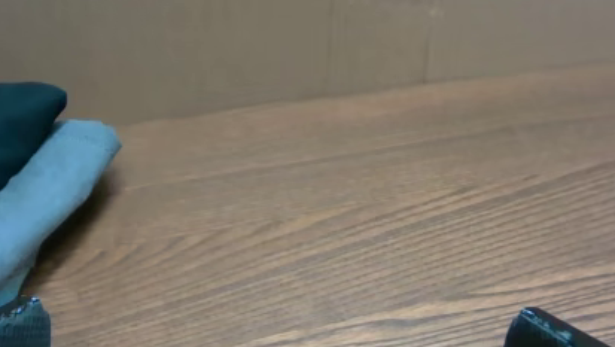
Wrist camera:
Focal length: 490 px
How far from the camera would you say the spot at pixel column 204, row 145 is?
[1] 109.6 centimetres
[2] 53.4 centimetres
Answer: 2
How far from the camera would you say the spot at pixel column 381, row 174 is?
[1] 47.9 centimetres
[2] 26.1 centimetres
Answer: 1
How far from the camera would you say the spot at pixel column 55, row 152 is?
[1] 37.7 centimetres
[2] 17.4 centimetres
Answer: 1
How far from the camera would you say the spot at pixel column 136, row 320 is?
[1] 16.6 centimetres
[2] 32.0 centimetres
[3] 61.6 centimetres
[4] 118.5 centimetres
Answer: 2
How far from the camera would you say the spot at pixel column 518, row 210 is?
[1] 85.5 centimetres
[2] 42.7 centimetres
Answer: 2
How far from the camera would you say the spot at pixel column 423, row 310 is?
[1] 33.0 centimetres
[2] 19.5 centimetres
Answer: 1
